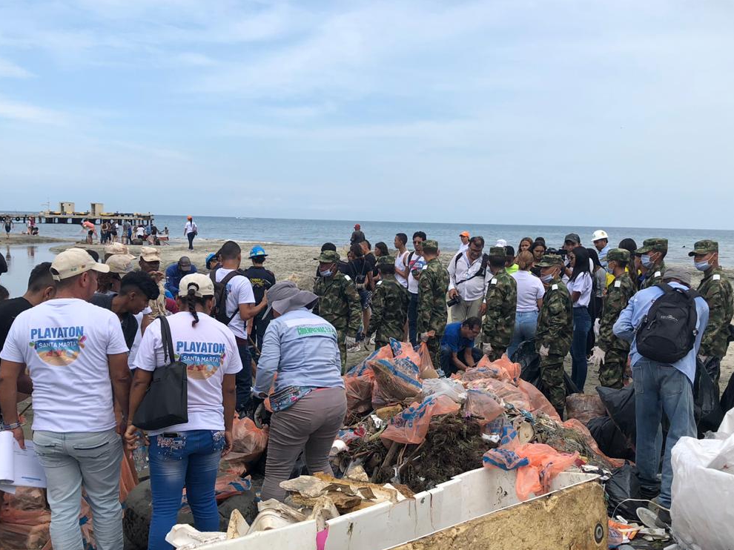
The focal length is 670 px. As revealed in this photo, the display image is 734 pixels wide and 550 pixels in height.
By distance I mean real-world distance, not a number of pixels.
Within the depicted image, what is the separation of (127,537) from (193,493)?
908mm

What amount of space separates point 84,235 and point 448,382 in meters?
51.5

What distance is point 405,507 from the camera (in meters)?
2.84

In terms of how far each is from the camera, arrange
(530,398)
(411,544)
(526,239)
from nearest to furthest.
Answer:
(411,544) < (530,398) < (526,239)

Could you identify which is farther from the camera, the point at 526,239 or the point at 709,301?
the point at 526,239

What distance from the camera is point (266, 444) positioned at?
5.36 metres

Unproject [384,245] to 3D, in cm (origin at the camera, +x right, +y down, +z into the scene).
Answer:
(29, -47, 1094)

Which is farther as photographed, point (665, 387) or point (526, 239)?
point (526, 239)

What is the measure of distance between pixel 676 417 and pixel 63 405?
3.92 metres

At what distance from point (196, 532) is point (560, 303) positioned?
505 cm

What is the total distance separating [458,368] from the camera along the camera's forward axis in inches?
312

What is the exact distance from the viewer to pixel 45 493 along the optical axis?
13.9 ft

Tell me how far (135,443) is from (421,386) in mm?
2500

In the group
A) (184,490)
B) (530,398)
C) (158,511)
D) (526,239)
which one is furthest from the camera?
(526,239)

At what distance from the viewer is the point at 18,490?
4.15 metres

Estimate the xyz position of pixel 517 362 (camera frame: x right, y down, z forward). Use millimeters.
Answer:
(1692, 984, 7448)

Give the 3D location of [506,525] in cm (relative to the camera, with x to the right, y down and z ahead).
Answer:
(56, 101, 264)

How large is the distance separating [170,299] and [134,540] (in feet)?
13.5

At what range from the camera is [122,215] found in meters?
58.8

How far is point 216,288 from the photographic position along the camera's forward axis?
6.80 m

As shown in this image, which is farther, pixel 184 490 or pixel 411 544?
pixel 184 490

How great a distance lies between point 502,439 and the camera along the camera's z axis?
4.54 metres

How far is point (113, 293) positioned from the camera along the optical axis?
5.35 m
